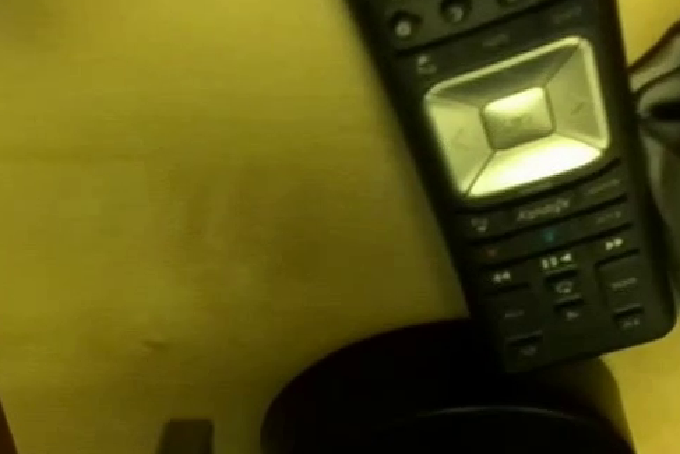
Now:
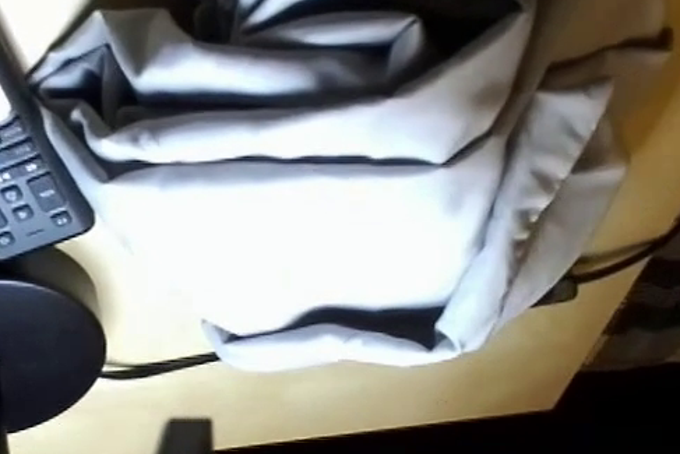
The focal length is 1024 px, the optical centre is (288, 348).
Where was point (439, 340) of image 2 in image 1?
out of view
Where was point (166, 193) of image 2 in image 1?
out of view
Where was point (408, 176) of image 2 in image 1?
out of view
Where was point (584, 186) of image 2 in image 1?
out of view
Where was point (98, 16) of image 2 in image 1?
out of view
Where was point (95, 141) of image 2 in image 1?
out of view
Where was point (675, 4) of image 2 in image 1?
out of view
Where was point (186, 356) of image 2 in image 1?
out of view
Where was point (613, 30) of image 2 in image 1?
out of view
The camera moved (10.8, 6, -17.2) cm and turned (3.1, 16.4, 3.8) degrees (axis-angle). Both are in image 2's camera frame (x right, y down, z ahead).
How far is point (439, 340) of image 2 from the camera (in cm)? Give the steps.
Same point in image 1: out of view, so can't triangulate
Estimated depth ≈ 48.4 cm
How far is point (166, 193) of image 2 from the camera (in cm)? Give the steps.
Same point in image 1: out of view, so can't triangulate
Estimated depth ≈ 39.6 cm
